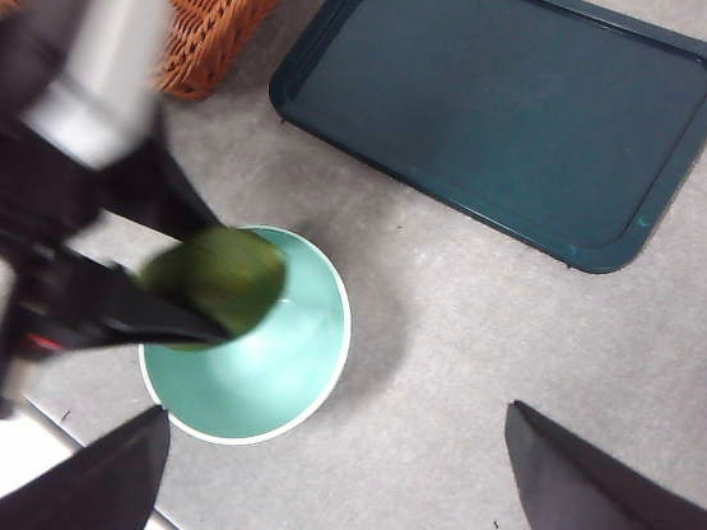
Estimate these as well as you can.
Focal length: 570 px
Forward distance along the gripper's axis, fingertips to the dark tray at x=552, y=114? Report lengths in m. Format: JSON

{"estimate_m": 0.274}

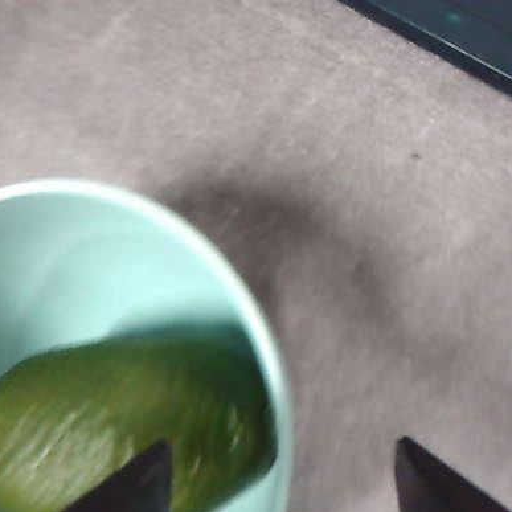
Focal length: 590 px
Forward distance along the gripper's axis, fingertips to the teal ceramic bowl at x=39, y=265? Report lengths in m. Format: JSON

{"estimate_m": 0.060}

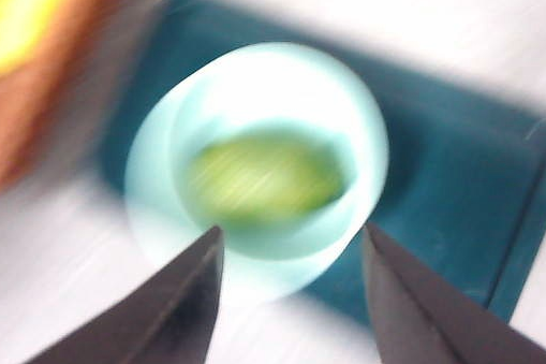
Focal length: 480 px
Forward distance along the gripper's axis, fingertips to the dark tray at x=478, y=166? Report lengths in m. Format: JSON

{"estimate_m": 0.144}

